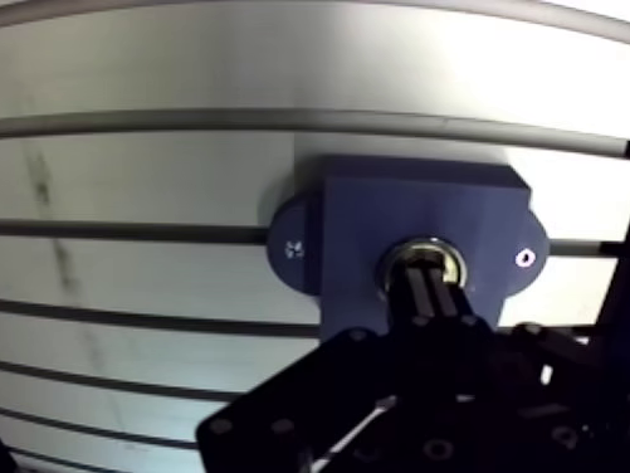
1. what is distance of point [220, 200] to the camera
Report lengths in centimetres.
19.3
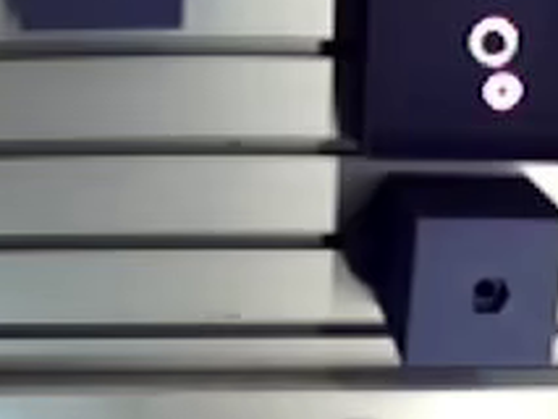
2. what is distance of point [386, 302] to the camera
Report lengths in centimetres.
49.6
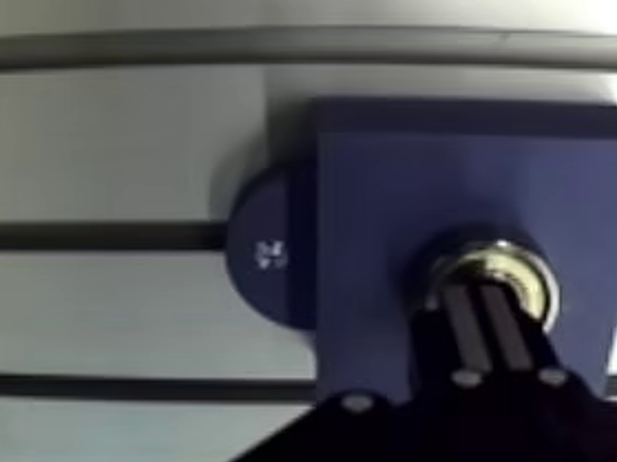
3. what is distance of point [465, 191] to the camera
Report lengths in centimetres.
18.2
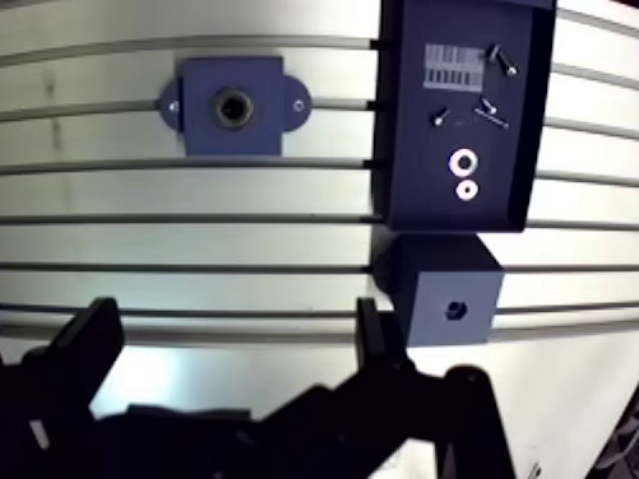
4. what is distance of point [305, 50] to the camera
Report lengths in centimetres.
35.8
